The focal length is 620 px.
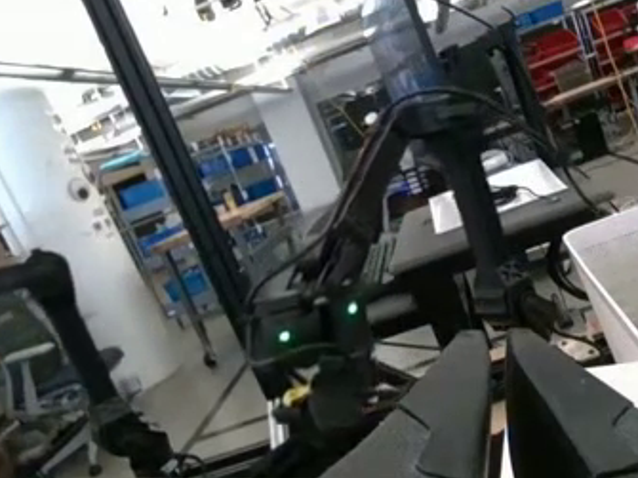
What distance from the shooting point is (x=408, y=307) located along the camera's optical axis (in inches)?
50.37

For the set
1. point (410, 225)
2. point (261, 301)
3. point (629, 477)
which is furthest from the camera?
point (410, 225)

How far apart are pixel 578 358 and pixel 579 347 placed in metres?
0.03

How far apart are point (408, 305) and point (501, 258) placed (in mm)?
505

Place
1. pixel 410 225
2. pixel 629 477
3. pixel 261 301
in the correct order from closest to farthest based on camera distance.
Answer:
pixel 629 477 < pixel 261 301 < pixel 410 225

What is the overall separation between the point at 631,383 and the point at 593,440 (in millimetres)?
312

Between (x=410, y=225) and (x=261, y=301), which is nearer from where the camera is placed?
(x=261, y=301)

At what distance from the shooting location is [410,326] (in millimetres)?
1286

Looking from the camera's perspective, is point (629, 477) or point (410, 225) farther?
point (410, 225)

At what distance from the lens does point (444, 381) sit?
79 millimetres

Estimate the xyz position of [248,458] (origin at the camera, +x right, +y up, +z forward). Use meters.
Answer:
(-0.105, -0.343, 0.986)

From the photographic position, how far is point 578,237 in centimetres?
70.2

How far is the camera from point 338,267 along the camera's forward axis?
0.66 metres

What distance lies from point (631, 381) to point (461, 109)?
0.47 metres

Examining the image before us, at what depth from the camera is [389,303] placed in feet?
4.26

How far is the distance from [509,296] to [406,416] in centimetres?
75.0

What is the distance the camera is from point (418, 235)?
4.773 feet

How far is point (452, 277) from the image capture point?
1.22 metres

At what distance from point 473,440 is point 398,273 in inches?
47.50

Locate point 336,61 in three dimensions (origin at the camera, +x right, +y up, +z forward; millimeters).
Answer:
(167, 1487, 5258)

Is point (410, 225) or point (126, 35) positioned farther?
point (410, 225)

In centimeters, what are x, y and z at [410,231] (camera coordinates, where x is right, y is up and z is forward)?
(23.5, 1.9, 154.3)

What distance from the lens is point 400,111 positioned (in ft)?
2.37
